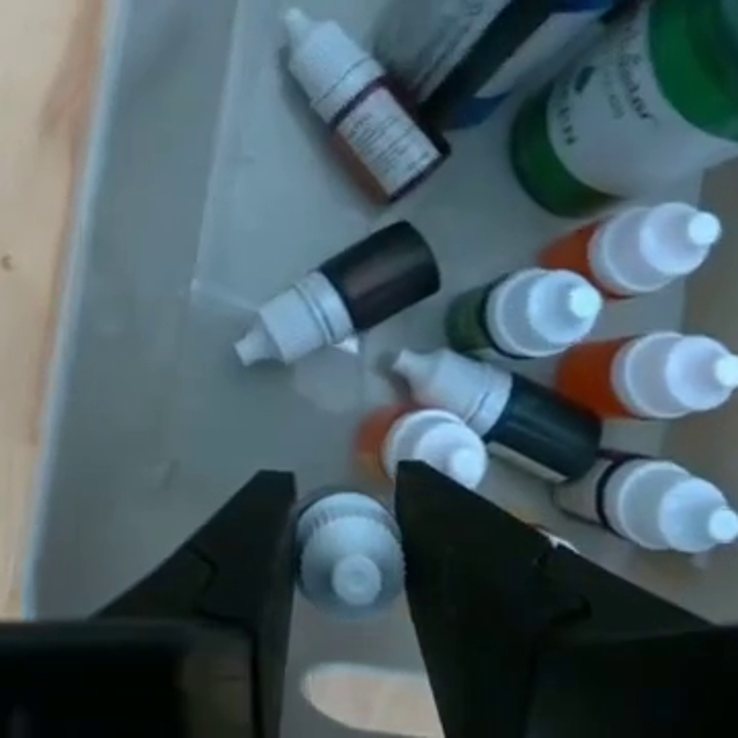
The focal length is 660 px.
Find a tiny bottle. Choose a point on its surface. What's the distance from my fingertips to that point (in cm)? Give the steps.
Where the fingertips would meet: pixel (346, 486), depth ≈ 10.9 cm
Tiny bottle: pixel (640, 249), depth ≈ 12.6 cm
Ahead = object depth − fingertip depth = 12.6 − 10.9 = 1.7 cm
Right of the fingertips ≈ 5.8 cm
Down from the fingertips ≈ -4.2 cm
Distance = √(ahead² + right² + down²) = √(1.7² + 5.8² + (-4.2)²) = 7.4 cm
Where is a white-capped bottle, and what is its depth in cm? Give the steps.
Position in the image: (663, 509)
Edges: (633, 543), (671, 463)
Apparent size = √((671 − 633)² + (543 − 463)²) = 89 px
Physical size ≈ 1.7 cm
Depth = focal length × physical size / apparent size = 660 × 1.7 / 89 = 12.6 cm
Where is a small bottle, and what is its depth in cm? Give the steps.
Position in the image: (663, 376)
Edges: (651, 333), (651, 419)
Apparent size = 419 − 333 = 86 px
Physical size ≈ 1.7 cm
Depth = focal length × physical size / apparent size = 660 × 1.7 / 86 = 13.0 cm
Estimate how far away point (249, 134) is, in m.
0.160
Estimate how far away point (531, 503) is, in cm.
15.7
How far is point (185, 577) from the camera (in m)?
0.067
